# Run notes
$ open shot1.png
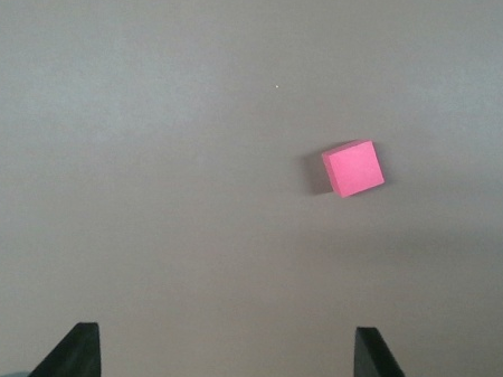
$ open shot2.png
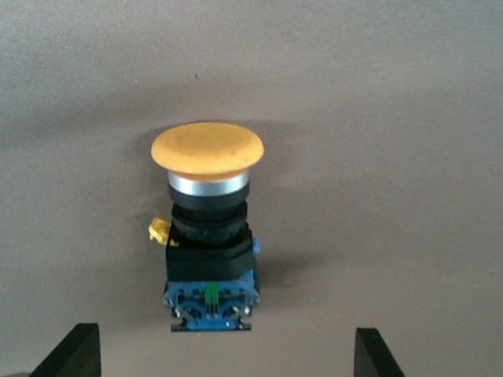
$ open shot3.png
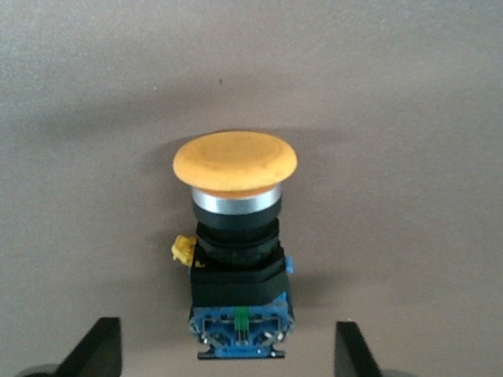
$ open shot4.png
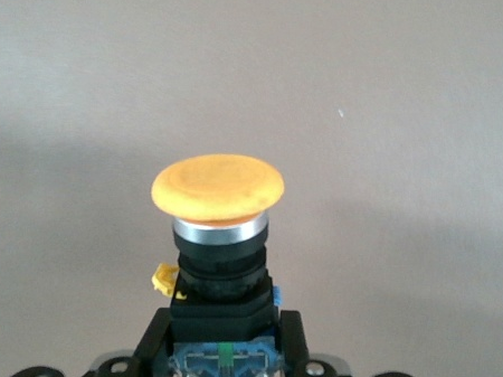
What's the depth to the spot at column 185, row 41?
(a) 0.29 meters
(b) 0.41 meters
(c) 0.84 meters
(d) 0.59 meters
a
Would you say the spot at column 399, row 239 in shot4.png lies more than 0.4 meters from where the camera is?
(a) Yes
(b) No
b
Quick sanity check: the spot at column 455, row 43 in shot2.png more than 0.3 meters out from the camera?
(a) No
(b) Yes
a
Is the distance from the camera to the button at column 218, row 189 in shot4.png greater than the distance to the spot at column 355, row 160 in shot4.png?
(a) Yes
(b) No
b
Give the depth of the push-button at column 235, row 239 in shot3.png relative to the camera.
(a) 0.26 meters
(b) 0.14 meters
b
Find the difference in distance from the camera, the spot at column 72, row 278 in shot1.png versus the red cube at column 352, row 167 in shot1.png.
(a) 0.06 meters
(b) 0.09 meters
b
